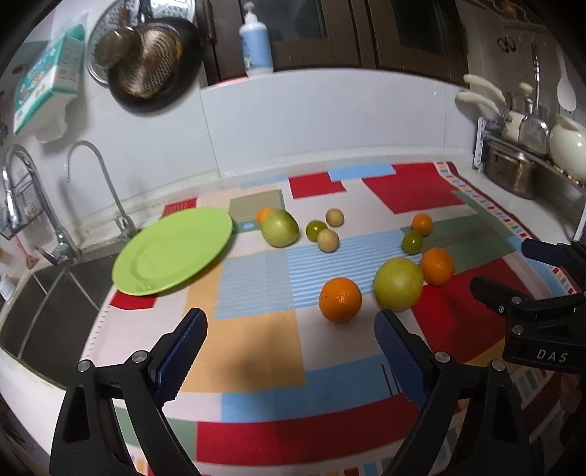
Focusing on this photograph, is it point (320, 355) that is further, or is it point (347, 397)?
point (320, 355)

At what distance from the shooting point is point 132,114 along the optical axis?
341 mm

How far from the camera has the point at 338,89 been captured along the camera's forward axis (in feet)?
1.247

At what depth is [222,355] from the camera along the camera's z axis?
7.33 inches

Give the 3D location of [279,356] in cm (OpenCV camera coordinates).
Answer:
(-0.9, 9.4, 18.1)

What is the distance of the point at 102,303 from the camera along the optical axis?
283 mm

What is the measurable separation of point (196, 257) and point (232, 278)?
73 mm

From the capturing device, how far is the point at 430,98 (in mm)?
385

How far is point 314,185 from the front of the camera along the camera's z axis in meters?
0.444

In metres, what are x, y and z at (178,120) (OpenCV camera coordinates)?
(-0.237, -0.272, 0.379)

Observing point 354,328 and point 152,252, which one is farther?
point 152,252

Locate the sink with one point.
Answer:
(33, 315)

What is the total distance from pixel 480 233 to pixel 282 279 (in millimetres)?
316

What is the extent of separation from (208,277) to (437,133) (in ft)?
2.043

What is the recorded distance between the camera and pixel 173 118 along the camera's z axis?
0.373 m

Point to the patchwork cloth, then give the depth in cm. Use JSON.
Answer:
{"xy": [256, 366], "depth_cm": 17.5}

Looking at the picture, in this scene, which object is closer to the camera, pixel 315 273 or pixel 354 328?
pixel 354 328

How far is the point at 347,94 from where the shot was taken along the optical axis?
38.7 centimetres

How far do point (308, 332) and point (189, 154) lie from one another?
0.439 metres
